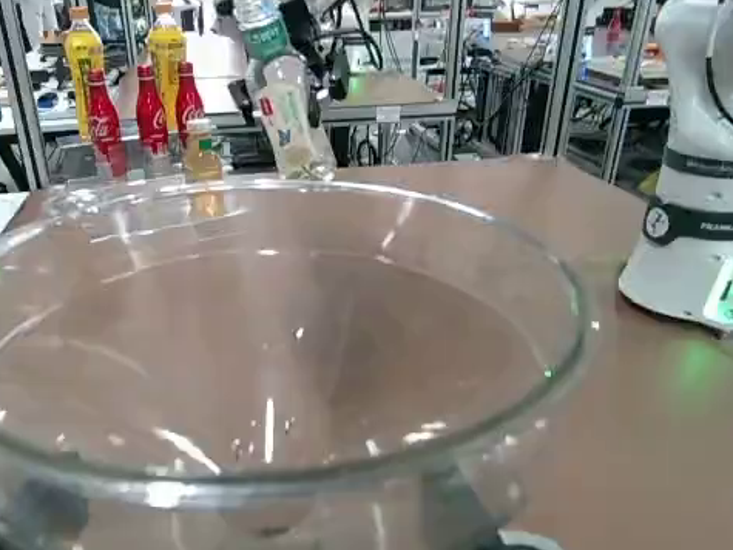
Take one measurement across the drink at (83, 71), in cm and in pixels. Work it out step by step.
True size ≈ 22.3 cm
Endpoints: (83, 8), (83, 138)
Size in pixels = 138 - 8 = 130 px
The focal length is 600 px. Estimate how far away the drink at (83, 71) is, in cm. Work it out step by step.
Depth = focal length × true size / size in pixels = 600 × 22.3 / 130 = 102.9 cm
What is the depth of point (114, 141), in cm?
107.8
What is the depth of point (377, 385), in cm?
17.5
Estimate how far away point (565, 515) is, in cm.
50.4
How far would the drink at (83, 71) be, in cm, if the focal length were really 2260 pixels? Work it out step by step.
Depth = focal length × true size / size in pixels = 2260 × 22.3 / 130 = 387.7 cm
